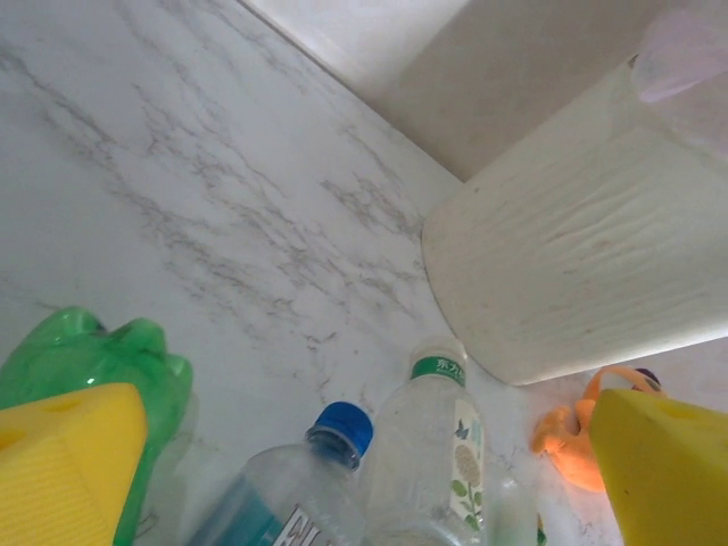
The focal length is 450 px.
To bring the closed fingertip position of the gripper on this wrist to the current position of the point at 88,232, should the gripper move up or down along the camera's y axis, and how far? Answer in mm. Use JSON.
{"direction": "up", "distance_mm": 49}

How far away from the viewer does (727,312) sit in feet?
1.022

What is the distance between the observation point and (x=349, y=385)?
0.977 feet

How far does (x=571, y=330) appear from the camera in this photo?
1.195ft

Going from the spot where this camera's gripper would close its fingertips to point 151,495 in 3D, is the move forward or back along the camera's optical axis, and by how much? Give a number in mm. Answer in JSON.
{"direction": "forward", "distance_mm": 93}

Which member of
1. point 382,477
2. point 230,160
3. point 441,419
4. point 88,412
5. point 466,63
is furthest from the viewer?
point 466,63

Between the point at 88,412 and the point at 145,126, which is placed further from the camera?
the point at 145,126

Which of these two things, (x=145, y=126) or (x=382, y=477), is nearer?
(x=382, y=477)

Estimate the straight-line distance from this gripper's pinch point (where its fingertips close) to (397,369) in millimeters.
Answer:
250

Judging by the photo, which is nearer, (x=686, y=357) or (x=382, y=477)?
(x=382, y=477)

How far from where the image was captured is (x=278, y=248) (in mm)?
308

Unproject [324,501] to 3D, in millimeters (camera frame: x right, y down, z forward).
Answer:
(-16, 95, 183)

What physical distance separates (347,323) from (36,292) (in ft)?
0.615

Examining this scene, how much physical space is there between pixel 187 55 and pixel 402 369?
0.287m

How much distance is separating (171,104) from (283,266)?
0.132 meters

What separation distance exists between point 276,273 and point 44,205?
0.132 meters

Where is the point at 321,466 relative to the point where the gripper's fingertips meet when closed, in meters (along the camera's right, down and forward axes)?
(-0.019, 0.056, 0.099)

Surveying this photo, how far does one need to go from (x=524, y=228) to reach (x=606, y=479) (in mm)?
295

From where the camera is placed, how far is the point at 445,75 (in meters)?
0.496

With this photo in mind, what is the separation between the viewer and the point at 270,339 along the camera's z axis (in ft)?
0.883

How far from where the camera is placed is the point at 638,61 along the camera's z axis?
323 mm

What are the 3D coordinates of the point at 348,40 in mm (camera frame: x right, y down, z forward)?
(-14, -239, 460)

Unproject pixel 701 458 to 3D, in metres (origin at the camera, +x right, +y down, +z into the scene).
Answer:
(0.051, 0.028, 0.066)

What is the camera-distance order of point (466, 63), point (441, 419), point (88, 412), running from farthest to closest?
point (466, 63)
point (441, 419)
point (88, 412)

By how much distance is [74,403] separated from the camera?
0.270ft

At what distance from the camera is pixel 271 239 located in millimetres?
306

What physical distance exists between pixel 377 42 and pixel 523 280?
0.288 meters
